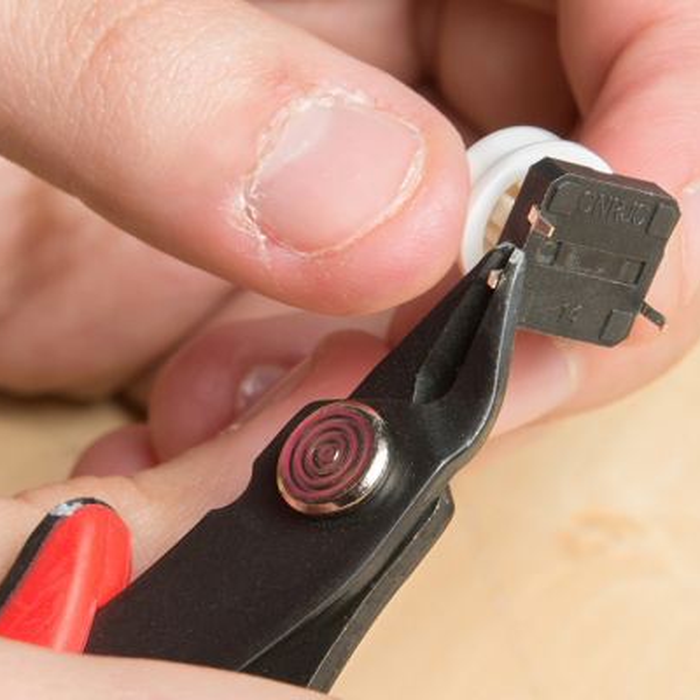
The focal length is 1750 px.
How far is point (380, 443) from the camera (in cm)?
12.6
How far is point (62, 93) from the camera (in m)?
0.131
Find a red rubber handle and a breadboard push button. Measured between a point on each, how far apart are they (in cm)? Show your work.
Red rubber handle: pixel (62, 578), depth ≈ 13.0 cm
Breadboard push button: pixel (588, 251), depth ≈ 13.3 cm
Gap in the image plane ≈ 4.7 cm
Depth gap = 13.3 − 13.0 = 0.3 cm
Distance = √(gap in the image plane² + depth gap²) = √(4.7² + 0.3²) = 4.7 cm
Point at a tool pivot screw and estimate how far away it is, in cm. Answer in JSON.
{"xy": [333, 459], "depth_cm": 12.8}
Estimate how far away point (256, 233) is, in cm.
13.2
